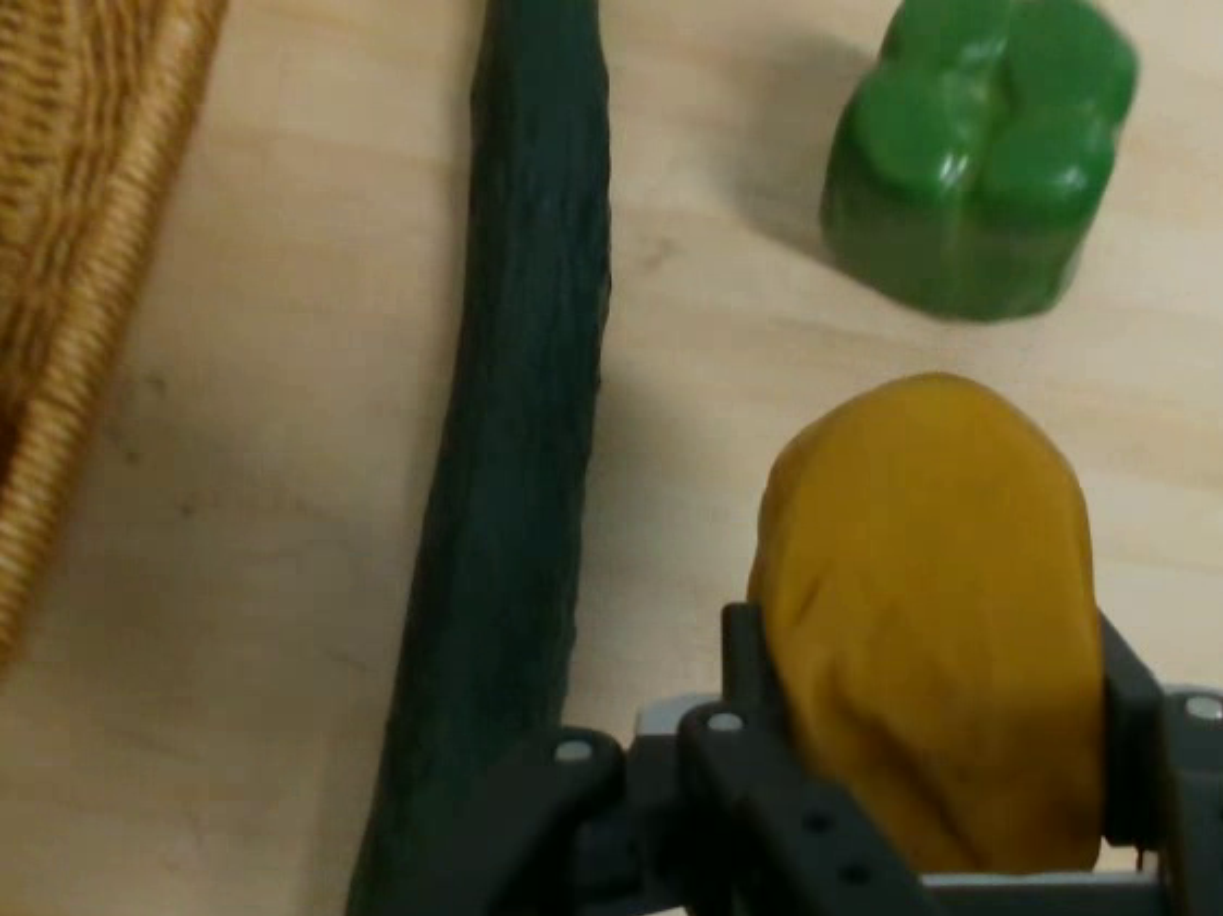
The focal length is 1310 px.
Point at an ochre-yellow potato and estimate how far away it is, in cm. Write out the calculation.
Location: (939, 610)
Endpoints: (786, 703), (1093, 585)
Span in the image = √((1093 − 786)² + (703 − 585)²) = 329 px
Physical span ≈ 4.2 cm
Depth = focal length × physical span ÷ span in the image = 1310 × 4.2 ÷ 329 = 16.7 cm
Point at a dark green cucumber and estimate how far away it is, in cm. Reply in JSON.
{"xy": [512, 458], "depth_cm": 29.6}
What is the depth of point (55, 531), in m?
0.251
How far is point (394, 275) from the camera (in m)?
0.332
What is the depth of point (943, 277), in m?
0.320
